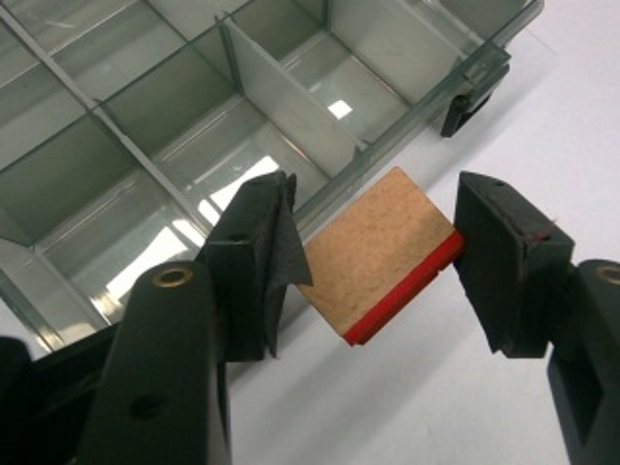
> How far away from the viewer does the surface at (74, 425) sit? Roughly is fine.
Roughly 67 mm
> Check whether the surface at (340, 272) lies at a greater depth than the surface at (216, 101). Yes or no?
No
> If I'm looking through this camera, how far away is the surface at (14, 117)? Roughly is fine.
Roughly 170 mm
> So how far away from us is the surface at (454, 390) in this picture? Roughly is fine.
Roughly 146 mm
> what is distance between the surface at (202, 115) and the surface at (454, 390)
Roughly is fine.
Roughly 140 mm
> Check: the surface at (202, 115) nearer than 90 mm to camera? Yes or no?
No
> Quick one: depth of the surface at (510, 124)? Roughly is fine.
Roughly 175 mm
